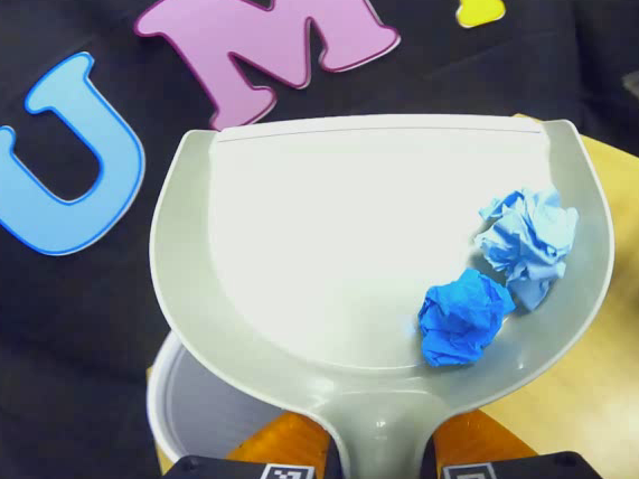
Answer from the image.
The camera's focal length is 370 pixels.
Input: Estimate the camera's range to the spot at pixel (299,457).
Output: The camera sees the spot at pixel (299,457) at a depth of 8.5 centimeters.
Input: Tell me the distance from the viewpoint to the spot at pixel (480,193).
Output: The range from the camera to the spot at pixel (480,193) is 13.1 centimeters.
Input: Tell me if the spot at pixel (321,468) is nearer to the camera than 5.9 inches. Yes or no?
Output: yes
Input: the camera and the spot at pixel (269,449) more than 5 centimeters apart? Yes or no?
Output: yes
